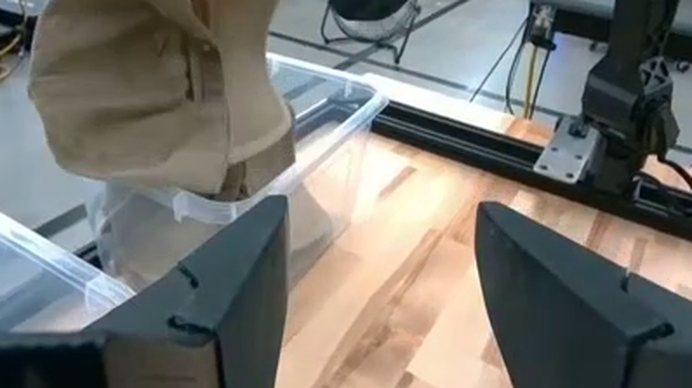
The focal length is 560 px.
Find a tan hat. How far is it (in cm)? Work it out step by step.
Position in the image: (166, 113)
Edges: (32, 78), (264, 60)
Apparent size = √((264 − 32)² + (78 − 60)²) = 233 px
Actual size ≈ 17.2 cm
Depth = focal length × actual size ÷ apparent size = 560 × 17.2 ÷ 233 = 41.3 cm
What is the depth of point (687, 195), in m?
0.651
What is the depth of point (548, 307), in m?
0.077
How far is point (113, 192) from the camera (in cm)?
41.1
